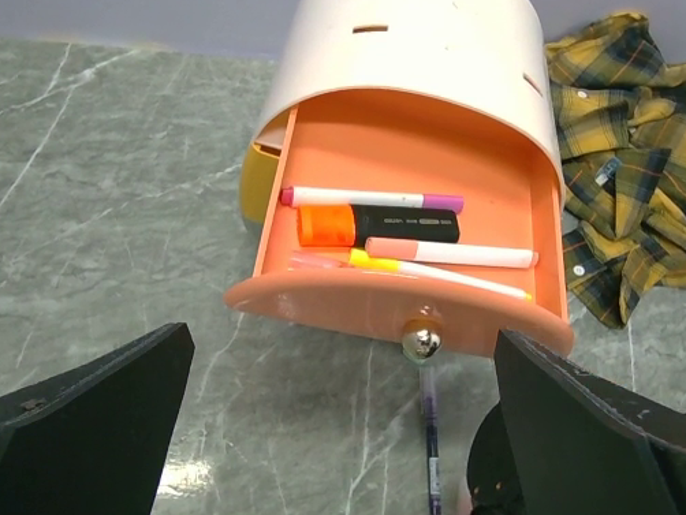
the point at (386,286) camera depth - 0.26 m
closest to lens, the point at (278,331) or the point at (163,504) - the point at (163,504)
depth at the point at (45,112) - 0.53 m
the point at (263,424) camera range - 0.44 m
